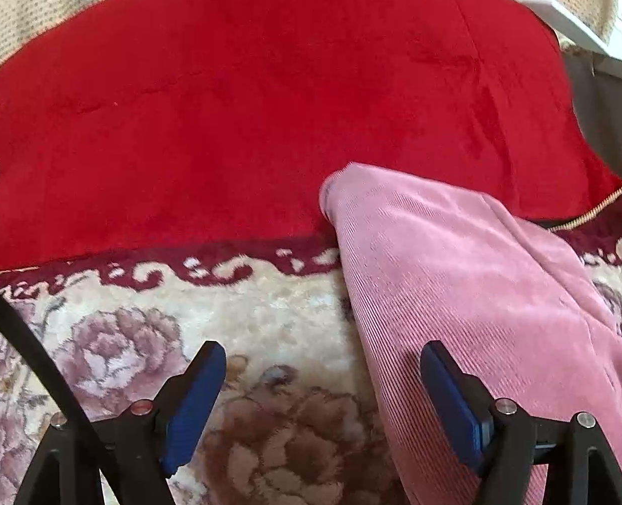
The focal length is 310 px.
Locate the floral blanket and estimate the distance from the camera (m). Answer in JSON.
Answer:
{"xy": [232, 299], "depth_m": 0.270}

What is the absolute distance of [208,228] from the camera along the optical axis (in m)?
0.393

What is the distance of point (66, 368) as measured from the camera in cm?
19.1

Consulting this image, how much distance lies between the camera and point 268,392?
0.192 metres

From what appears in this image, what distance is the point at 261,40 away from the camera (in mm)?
383

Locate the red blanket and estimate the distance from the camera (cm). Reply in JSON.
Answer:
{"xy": [247, 94], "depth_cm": 38.9}

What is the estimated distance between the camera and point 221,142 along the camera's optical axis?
39.1 cm

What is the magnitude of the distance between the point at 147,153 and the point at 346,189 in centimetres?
30.4

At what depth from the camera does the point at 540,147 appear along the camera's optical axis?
39.9cm

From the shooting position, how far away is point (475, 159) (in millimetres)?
387

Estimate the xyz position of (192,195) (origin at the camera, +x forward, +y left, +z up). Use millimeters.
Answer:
(390, 160, 77)

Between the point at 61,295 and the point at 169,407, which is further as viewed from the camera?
the point at 61,295

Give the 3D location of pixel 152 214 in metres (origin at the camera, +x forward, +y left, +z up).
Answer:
(0.386, 0.221, 0.054)

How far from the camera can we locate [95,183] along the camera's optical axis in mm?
377

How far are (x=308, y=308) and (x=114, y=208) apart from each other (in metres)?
0.332

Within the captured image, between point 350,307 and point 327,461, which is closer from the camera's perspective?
point 327,461

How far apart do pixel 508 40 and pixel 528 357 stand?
608 millimetres

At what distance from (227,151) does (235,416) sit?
1.087ft

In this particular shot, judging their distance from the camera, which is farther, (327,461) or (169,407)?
(327,461)
